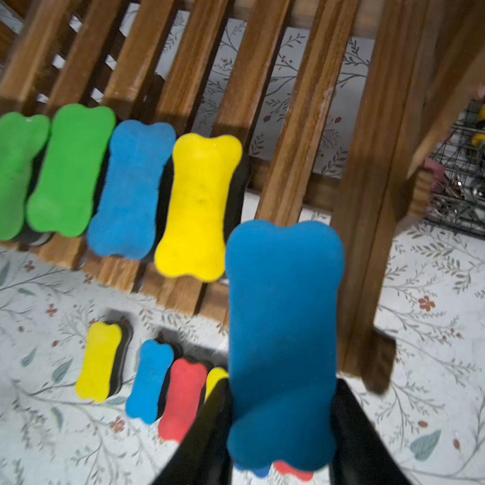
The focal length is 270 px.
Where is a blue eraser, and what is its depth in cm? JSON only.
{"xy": [122, 226], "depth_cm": 14.2}
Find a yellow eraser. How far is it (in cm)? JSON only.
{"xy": [103, 340], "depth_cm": 28.8}
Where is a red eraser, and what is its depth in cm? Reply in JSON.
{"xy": [187, 374], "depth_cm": 27.1}
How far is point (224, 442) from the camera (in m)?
0.078
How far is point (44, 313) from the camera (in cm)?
32.3
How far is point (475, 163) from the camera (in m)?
0.283
